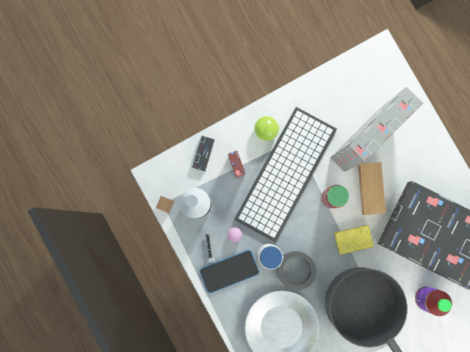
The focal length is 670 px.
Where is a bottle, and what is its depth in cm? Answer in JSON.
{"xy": [195, 203], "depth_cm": 155.4}
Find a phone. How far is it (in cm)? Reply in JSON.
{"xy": [229, 271], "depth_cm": 183.3}
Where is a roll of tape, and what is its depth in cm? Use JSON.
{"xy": [308, 279], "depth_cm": 179.5}
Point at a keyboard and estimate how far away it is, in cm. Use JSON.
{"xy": [285, 174], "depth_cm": 184.7}
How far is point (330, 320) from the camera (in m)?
1.786
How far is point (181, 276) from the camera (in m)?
2.541
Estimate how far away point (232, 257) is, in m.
1.836
